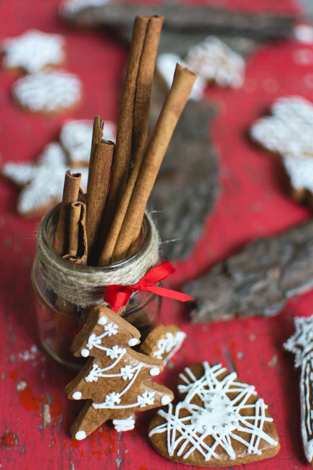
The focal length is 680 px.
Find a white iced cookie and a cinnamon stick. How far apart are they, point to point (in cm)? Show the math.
White iced cookie: pixel (214, 421), depth ≈ 36.7 cm
Cinnamon stick: pixel (126, 122), depth ≈ 34.8 cm
Difference across the image ≈ 16.6 cm
Depth difference = 36.7 - 34.8 = 1.9 cm
Distance = √(difference across the image² + depth difference²) = √(16.6² + 1.9²) = 16.7 cm
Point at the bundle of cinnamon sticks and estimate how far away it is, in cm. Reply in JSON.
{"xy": [122, 162], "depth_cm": 35.4}
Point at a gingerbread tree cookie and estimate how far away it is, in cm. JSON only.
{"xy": [113, 375], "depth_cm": 35.4}
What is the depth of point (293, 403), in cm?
39.0
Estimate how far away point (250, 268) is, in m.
0.460
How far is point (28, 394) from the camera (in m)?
0.390
